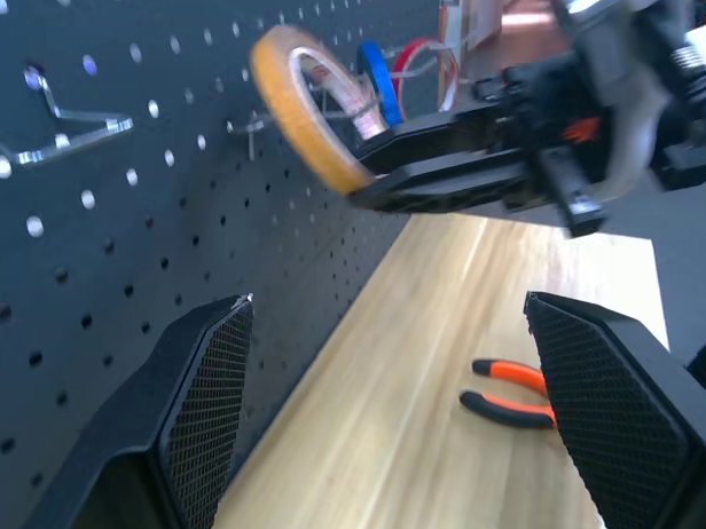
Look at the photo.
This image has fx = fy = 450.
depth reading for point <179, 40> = 21 centimetres
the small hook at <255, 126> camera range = 27 centimetres
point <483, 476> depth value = 31 centimetres
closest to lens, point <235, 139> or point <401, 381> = point <235, 139>
